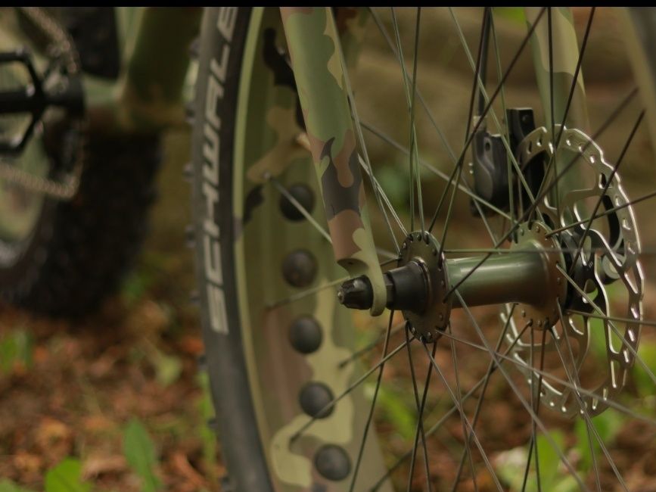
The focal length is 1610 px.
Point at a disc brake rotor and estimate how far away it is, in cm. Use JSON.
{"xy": [586, 272], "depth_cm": 98.2}
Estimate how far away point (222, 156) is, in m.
1.151
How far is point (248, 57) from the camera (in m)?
1.125
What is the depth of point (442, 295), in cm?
99.2
